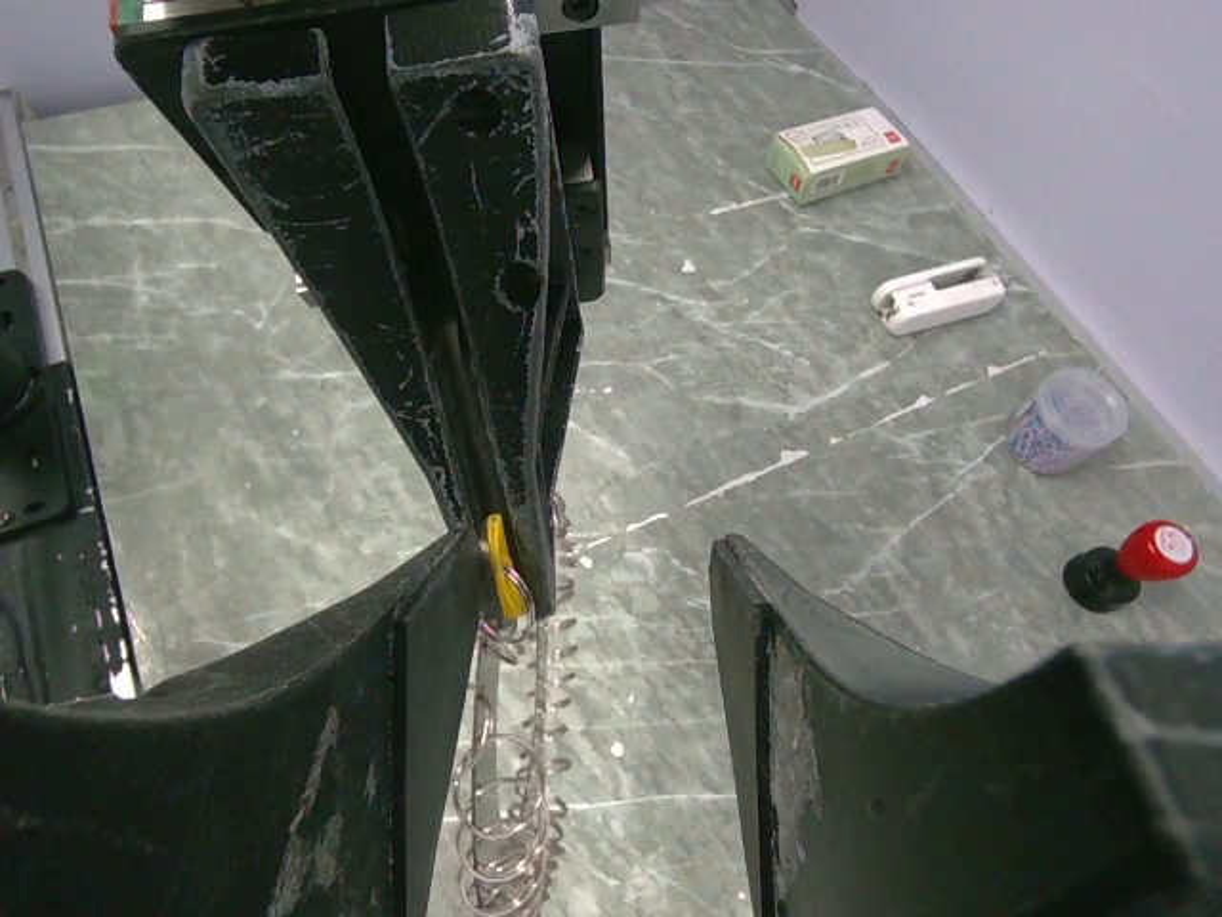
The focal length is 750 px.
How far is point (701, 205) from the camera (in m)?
0.629
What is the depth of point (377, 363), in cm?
14.2
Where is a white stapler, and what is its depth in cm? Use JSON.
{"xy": [957, 291], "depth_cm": 58.0}
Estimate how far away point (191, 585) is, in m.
0.436
